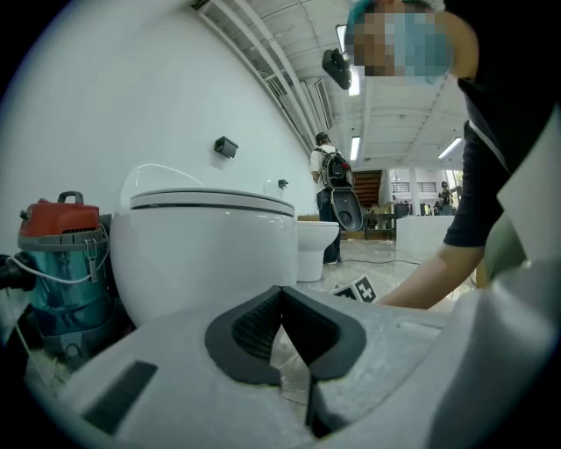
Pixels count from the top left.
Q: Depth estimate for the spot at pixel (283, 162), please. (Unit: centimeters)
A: 210.2cm.
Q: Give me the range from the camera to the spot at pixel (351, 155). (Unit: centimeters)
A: 345.8cm.
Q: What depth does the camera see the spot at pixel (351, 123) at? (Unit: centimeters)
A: 251.9cm.
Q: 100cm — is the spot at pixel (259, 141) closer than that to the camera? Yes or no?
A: No.
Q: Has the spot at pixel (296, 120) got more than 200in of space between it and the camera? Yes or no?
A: No.
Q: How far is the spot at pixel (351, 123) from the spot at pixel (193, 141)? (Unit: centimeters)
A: 345.1cm.
